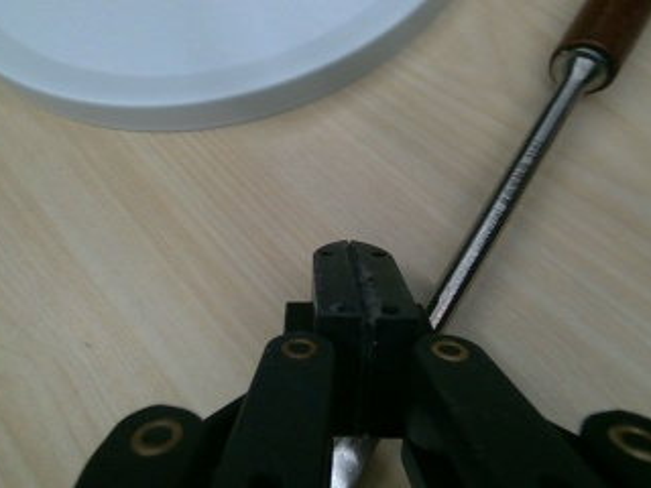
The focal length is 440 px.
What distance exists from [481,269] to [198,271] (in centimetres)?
7.8

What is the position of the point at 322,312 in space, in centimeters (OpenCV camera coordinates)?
(-0.1, 1.1, 7.4)

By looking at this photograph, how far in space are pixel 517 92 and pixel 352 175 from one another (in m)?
0.057

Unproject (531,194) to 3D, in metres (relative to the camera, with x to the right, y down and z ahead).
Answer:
(0.058, -0.014, 0.127)

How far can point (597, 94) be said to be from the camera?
5.34 inches

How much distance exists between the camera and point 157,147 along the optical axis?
0.451ft

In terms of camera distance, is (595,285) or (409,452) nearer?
(409,452)

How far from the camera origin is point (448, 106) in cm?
13.7

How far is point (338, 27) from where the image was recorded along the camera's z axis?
5.33 inches

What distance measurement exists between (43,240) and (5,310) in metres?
0.022

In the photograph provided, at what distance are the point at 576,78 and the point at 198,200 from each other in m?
0.113

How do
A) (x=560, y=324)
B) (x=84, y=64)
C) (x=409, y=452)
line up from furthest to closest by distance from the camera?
(x=84, y=64)
(x=560, y=324)
(x=409, y=452)

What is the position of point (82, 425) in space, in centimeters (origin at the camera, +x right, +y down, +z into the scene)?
(-6.3, 4.8, 11.2)

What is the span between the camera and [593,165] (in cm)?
12.8

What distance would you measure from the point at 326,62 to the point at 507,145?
59 millimetres

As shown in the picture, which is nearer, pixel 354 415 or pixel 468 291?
pixel 354 415

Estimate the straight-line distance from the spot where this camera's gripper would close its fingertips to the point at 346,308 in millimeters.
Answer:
38

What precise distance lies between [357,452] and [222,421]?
37 mm

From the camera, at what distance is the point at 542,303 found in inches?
4.62

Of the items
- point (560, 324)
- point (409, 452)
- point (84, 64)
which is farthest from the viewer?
point (84, 64)

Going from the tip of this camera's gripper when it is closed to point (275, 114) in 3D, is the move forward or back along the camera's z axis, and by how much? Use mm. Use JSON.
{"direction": "forward", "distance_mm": 26}

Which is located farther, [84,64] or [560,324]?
[84,64]

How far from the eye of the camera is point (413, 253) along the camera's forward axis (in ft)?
0.402

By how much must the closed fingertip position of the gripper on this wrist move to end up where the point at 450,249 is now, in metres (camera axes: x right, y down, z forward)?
(0.031, -0.005, 0.010)

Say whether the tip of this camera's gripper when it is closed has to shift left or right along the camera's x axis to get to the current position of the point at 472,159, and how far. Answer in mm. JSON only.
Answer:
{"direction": "right", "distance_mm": 39}

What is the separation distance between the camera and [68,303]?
4.82 inches

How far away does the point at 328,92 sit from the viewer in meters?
0.139
